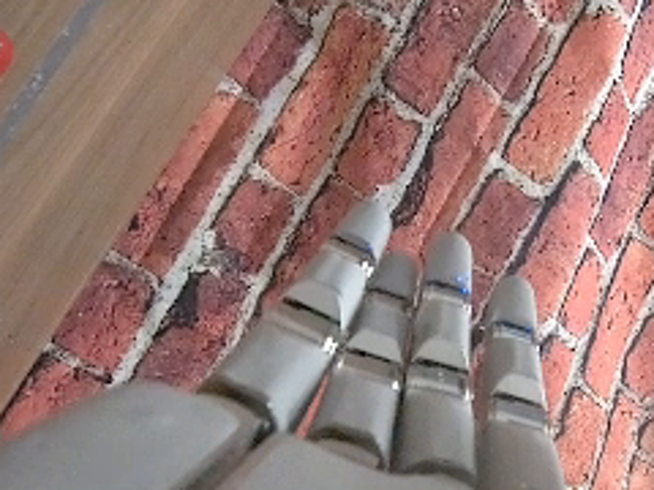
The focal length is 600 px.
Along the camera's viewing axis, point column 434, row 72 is 631 millimeters out.
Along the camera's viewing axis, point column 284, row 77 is 665 millimeters out.
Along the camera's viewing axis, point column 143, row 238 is 655 millimeters out.
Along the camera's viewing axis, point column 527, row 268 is 603 millimeters out.
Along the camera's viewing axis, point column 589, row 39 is 618 millimeters out.
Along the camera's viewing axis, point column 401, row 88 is 634 millimeters out.
